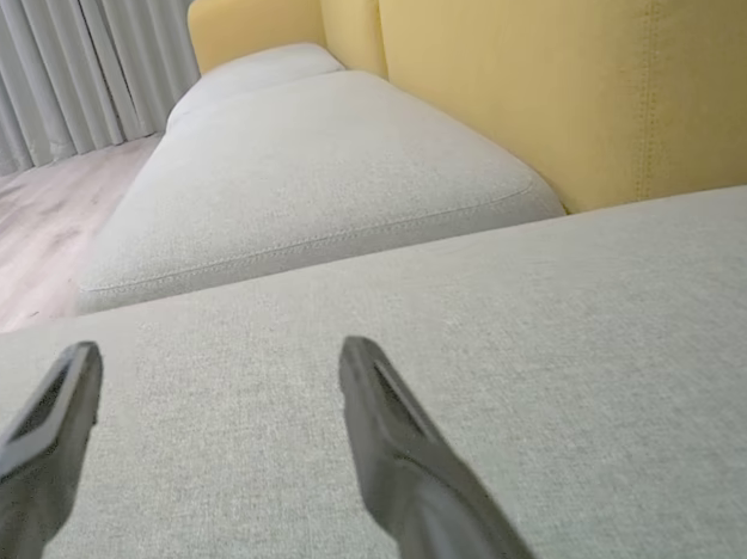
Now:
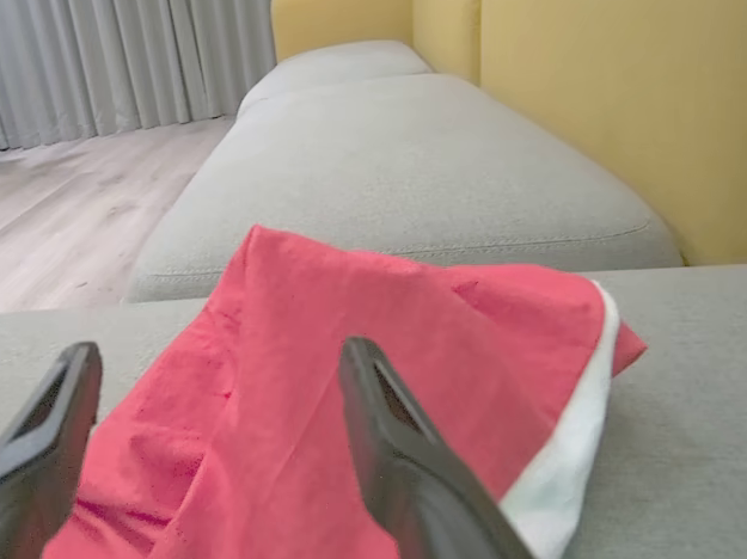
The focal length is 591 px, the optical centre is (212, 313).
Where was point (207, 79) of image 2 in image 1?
[136, 99]
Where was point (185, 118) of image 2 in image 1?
[119, 140]
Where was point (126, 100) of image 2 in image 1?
[58, 129]
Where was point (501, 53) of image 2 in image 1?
[401, 45]
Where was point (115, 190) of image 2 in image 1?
[57, 218]
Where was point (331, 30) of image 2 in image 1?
[248, 39]
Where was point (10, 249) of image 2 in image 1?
out of view
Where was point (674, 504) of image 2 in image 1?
[516, 409]
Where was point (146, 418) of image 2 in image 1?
hidden
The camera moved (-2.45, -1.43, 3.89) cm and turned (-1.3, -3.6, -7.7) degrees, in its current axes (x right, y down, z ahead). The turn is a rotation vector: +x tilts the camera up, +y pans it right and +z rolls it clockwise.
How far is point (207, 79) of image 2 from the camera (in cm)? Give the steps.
Same point in image 1: (136, 99)
Lens distortion: small
With the camera's turn undone = (136, 99) rotated by (1.3, 3.6, 7.7) degrees = (203, 79)
Shift in x = 203 - 207 = -4 px, too small to triangulate
Depth ≈ 359.0 cm
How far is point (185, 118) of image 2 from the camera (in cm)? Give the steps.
Same point in image 1: (119, 140)
Lens distortion: small
With the camera's turn undone = (119, 140) rotated by (1.3, 3.6, 7.7) degrees = (181, 118)
Shift in x = 181 - 185 = -4 px, too small to triangulate
Depth ≈ 371.3 cm
